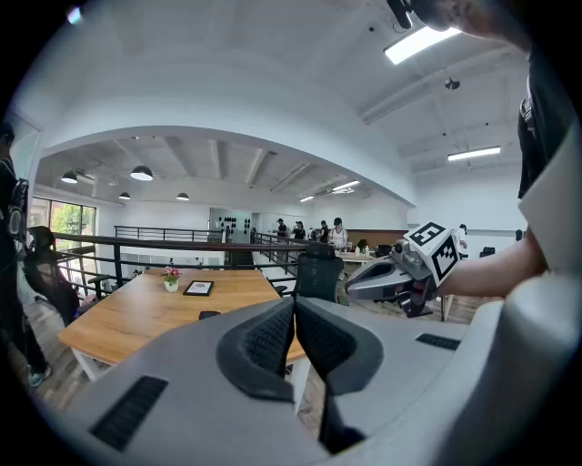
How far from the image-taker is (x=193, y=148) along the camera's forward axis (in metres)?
3.387

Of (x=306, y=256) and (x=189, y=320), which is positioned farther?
(x=306, y=256)

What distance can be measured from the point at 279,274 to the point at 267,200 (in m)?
3.475

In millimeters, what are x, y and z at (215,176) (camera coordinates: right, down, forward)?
(-3184, -2292, 5106)

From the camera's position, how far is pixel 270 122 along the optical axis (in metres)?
1.378

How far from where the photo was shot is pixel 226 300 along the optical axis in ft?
2.201

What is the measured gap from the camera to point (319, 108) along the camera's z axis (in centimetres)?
169.8

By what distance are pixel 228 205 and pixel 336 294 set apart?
217.64 inches

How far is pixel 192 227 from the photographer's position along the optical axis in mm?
5151

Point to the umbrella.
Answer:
(210, 315)

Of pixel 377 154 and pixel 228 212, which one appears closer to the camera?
pixel 377 154

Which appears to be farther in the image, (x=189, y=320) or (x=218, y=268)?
(x=218, y=268)

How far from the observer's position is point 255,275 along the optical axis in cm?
115.0

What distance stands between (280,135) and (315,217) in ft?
16.721

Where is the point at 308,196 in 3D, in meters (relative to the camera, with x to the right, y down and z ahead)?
(0.728, -1.441, 5.576)

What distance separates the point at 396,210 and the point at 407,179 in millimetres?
1255

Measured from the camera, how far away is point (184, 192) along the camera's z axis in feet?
15.546

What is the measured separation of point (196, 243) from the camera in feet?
3.824
